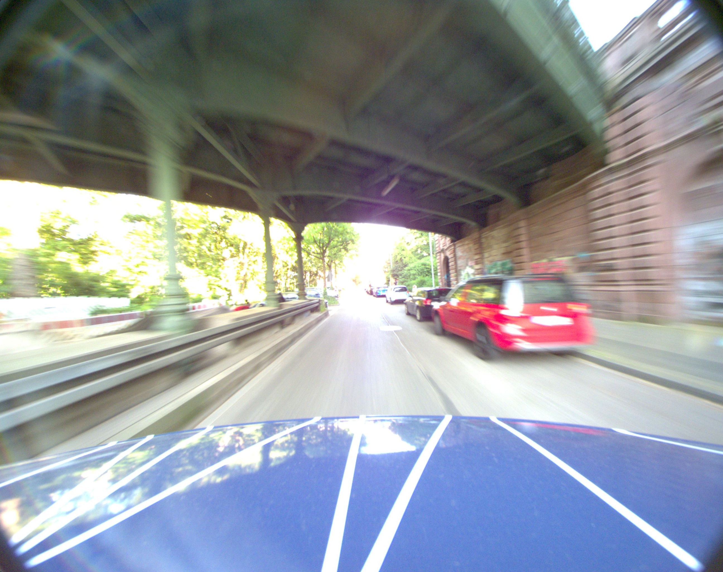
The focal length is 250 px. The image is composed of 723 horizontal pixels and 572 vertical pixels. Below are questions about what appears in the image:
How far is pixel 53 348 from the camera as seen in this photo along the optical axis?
3535 millimetres

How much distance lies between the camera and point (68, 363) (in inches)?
99.8

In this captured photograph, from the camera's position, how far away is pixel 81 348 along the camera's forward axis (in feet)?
17.2

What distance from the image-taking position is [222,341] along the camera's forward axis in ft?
14.0

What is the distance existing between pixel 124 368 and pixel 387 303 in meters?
20.4

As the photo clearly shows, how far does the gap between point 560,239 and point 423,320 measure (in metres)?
5.72

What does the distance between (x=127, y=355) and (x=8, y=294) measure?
15.4 meters

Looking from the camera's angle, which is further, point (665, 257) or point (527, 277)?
point (527, 277)

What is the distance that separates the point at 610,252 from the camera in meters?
7.24

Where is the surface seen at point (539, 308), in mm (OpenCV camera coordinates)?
(3129, 352, 4491)

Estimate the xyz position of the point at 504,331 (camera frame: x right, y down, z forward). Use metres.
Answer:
(2.41, 0.72, 4.32)

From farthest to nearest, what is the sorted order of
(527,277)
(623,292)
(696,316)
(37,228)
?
1. (37,228)
2. (527,277)
3. (623,292)
4. (696,316)

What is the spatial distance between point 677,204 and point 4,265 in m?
24.4

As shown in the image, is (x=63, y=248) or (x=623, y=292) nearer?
(x=623, y=292)

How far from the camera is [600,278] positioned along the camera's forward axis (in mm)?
7559

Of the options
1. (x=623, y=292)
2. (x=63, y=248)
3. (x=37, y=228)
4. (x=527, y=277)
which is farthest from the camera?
(x=63, y=248)

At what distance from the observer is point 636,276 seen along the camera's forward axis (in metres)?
6.70

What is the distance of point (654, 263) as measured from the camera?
6.28 metres

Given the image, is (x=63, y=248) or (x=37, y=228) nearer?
(x=37, y=228)

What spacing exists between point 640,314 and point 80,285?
2483 centimetres

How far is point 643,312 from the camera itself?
6.53 metres

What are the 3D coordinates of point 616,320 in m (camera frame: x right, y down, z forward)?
(7.13, 0.89, 7.14)

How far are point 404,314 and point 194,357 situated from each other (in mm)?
11795
